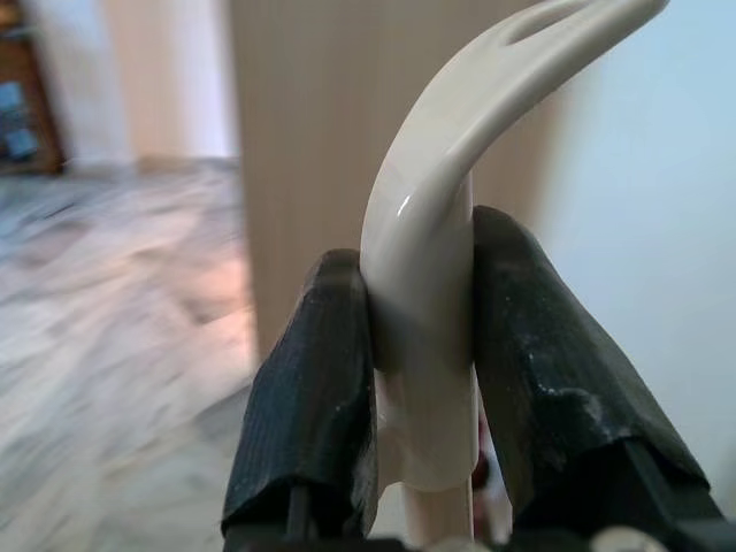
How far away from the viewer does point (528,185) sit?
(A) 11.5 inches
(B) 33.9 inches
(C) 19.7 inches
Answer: (B) 33.9 inches
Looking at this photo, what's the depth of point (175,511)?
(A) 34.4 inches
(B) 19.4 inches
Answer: (A) 34.4 inches
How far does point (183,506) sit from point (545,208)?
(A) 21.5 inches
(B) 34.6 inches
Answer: (B) 34.6 inches
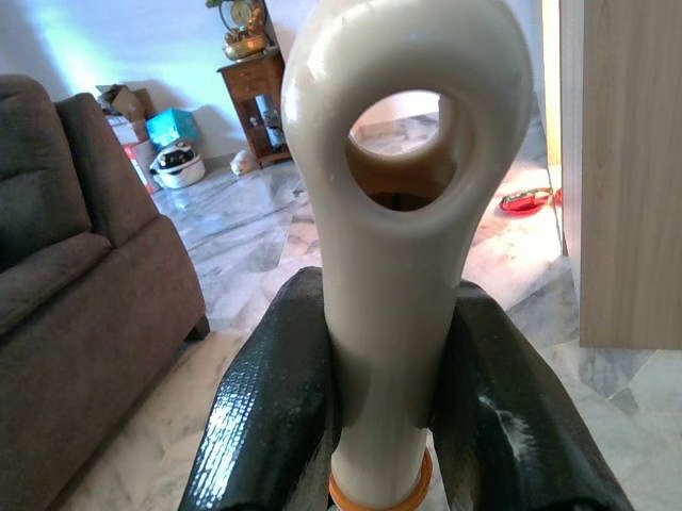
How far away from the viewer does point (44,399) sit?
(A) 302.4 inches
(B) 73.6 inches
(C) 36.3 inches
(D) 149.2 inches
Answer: (C) 36.3 inches
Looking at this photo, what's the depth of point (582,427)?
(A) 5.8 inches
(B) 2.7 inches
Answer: (B) 2.7 inches
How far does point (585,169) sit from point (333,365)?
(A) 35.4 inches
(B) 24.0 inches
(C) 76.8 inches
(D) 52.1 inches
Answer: (A) 35.4 inches
